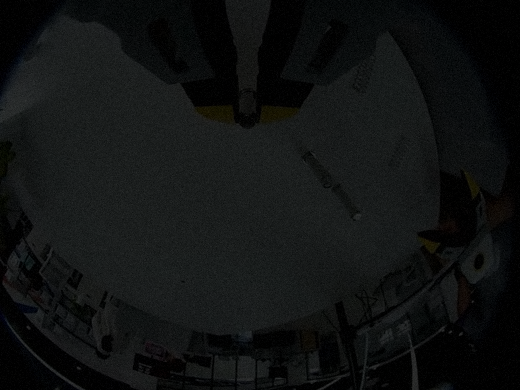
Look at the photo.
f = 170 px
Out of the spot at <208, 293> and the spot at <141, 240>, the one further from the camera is the spot at <208, 293>.
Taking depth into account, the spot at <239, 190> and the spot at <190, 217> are eight centimetres apart.
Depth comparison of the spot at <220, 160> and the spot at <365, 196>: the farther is the spot at <365, 196>.
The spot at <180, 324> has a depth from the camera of seventy-one centimetres.
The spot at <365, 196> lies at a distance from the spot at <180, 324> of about one hundred four centimetres.
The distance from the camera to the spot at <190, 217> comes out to twenty-three centimetres.
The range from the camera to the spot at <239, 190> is twenty-one centimetres.
